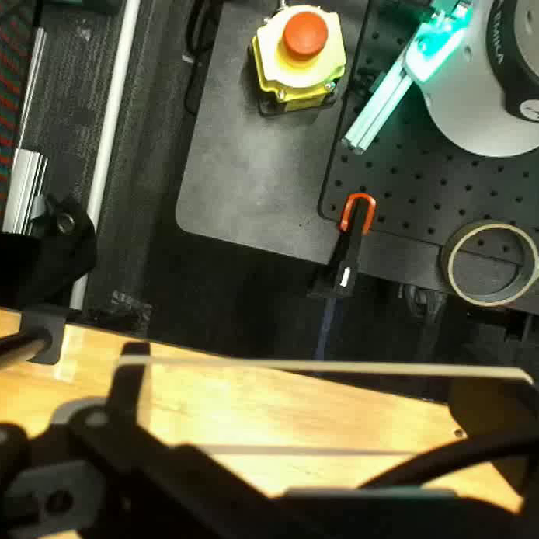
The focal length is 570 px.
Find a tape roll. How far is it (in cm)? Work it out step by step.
Location: (533, 269)
Endpoints: (453, 290), (527, 235)
Apparent size = sqrt((527 - 453)**2 + (290 - 235)**2) = 92 px
Real size ~ 8.5 cm
Depth = focal length * real size / apparent size = 570 * 8.5 / 92 = 52.7 cm
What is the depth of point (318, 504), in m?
0.094
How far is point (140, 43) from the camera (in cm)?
141.5
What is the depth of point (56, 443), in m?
0.114
